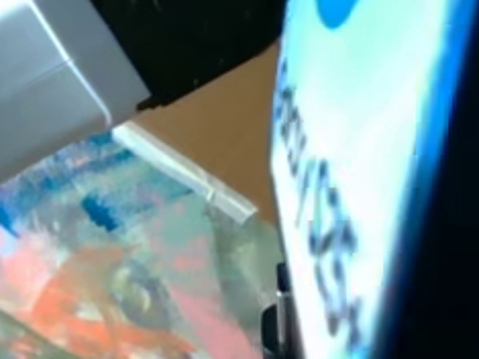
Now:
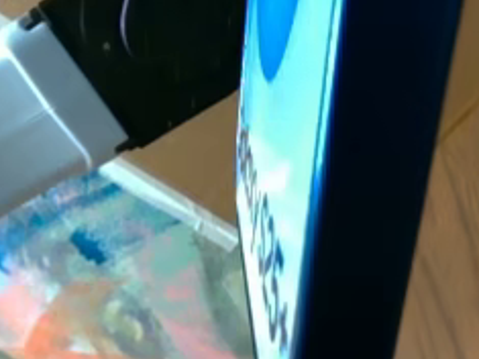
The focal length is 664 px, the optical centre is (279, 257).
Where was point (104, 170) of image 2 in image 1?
[117, 134]
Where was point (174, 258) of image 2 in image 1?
[185, 227]
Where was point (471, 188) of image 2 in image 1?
out of view
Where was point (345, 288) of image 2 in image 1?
moved
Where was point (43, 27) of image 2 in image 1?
out of view
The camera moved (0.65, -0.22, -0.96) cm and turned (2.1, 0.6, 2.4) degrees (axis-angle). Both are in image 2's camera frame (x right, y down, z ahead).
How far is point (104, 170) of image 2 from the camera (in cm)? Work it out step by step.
Same point in image 1: (117, 134)
Lens distortion: small
With the camera's turn undone = (117, 134) rotated by (-2.1, -0.6, -2.4) degrees = (106, 166)
Shift in y = 166 - 170 = -4 px, too small to triangulate
Depth: about 86.4 cm
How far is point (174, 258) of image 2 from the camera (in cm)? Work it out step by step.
Same point in image 1: (185, 227)
Lens distortion: small
With the camera's turn undone = (185, 227) rotated by (-2.1, -0.6, -2.4) degrees = (177, 255)
Shift in x = 177 - 174 = 3 px, too small to triangulate
Depth: about 95.1 cm
